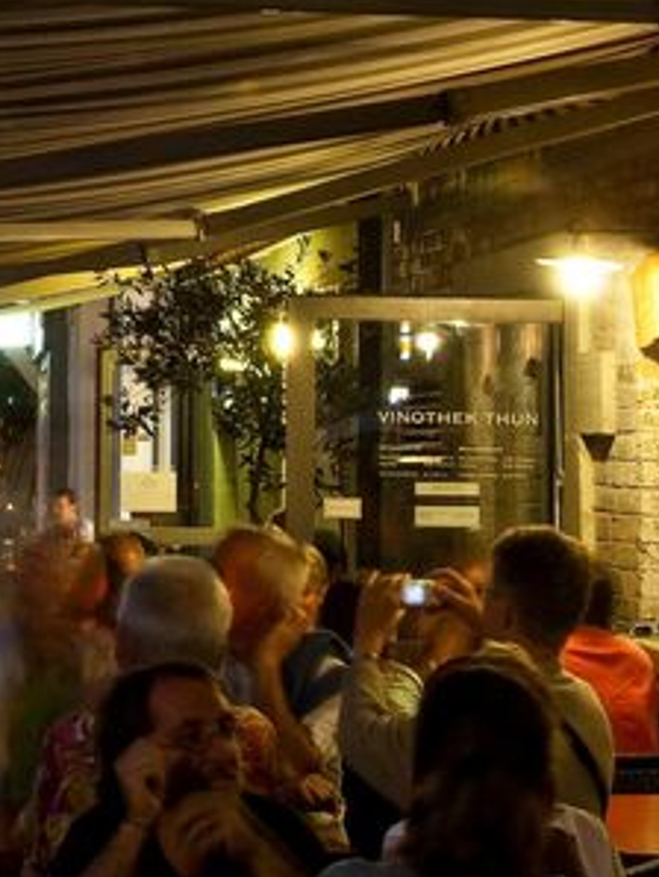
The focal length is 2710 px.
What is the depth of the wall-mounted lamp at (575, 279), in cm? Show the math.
Endpoints: (537, 263), (622, 263)
Real size ≈ 28.3 cm
Apparent size = 622 - 537 = 85 px
Distance from the camera = focal length × real size / apparent size = 2710 × 28.3 / 85 = 902.3 cm
